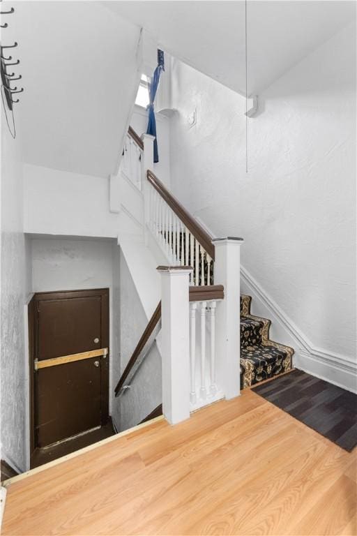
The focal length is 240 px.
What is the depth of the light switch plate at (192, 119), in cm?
372.3
